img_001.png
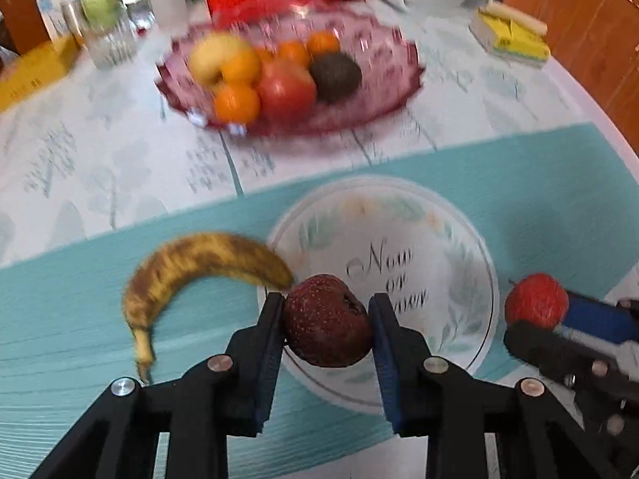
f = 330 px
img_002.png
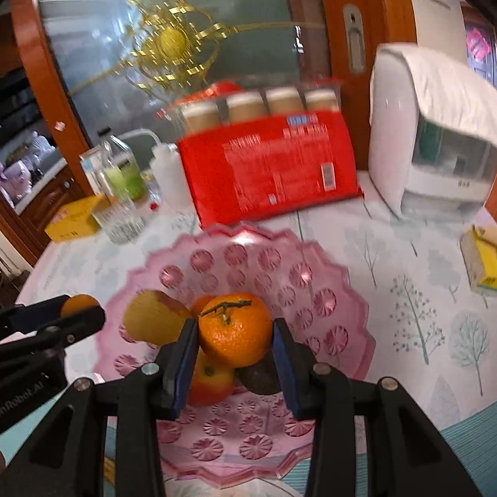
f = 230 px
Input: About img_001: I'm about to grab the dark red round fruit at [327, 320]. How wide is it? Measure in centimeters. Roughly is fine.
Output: 3 cm
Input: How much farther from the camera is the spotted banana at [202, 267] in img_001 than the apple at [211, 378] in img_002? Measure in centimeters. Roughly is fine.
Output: 4 cm
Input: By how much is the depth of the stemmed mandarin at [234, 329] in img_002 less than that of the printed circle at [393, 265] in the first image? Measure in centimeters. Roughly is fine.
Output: 16 cm
